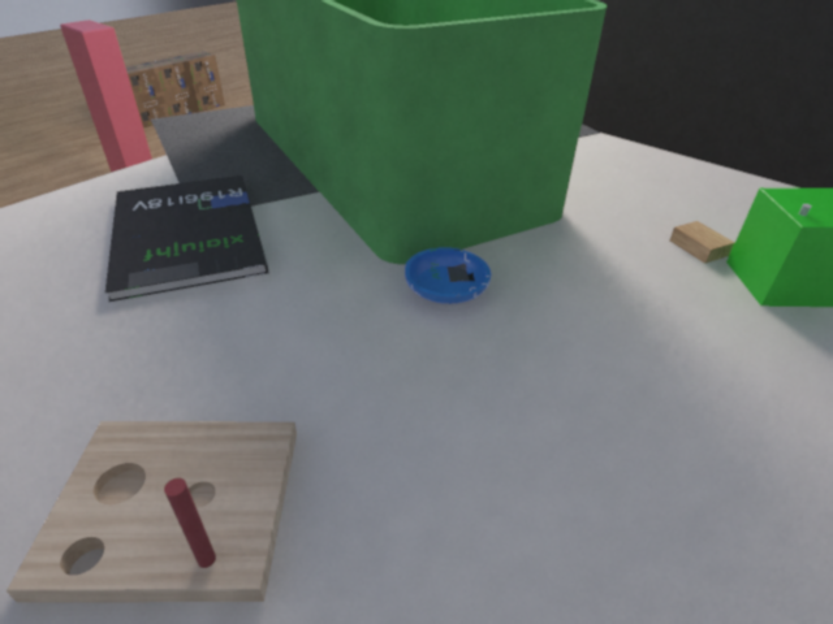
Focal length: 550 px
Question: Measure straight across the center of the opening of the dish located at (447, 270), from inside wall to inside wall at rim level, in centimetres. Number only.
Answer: 6.1

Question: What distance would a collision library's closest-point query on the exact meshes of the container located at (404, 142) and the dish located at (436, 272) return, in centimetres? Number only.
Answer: 0.5

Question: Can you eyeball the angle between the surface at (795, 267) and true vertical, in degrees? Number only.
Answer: 0

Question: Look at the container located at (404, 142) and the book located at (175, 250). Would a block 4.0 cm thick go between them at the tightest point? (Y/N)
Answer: Y

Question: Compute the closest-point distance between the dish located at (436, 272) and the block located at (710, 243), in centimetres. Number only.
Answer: 18.5

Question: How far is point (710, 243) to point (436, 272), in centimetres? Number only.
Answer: 23.6

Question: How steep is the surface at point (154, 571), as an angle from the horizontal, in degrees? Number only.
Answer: 0

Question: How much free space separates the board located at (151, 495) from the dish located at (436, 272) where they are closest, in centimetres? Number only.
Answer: 14.3

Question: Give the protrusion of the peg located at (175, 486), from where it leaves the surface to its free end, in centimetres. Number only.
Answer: 5.7

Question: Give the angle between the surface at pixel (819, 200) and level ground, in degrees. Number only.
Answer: 0

